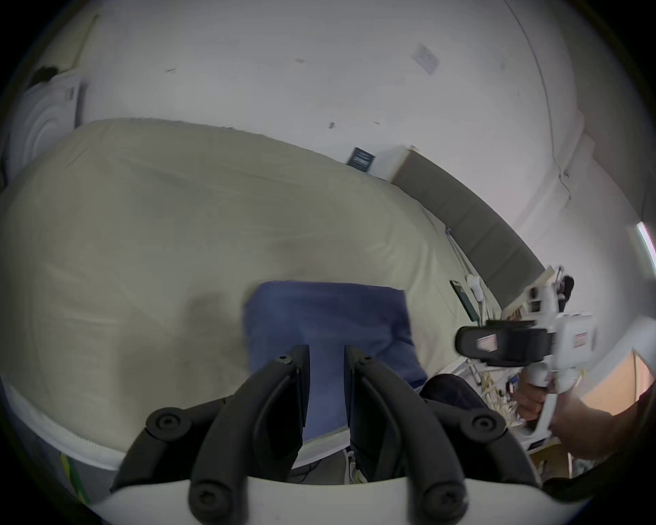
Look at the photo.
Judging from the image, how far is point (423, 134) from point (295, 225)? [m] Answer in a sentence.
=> As the crow flies, point (423, 134) to point (295, 225) is 1.440 m.
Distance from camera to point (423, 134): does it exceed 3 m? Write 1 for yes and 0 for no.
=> 0
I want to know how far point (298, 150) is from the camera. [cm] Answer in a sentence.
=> Point (298, 150) lies at roughly 84.9 cm from the camera.
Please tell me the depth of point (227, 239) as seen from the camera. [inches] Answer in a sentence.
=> The camera is separated from point (227, 239) by 10.8 in.
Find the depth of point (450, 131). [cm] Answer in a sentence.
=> The distance from the camera to point (450, 131) is 118.0 cm.
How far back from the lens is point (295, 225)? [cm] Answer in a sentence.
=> In this image, the depth of point (295, 225) is roughly 38.3 cm.
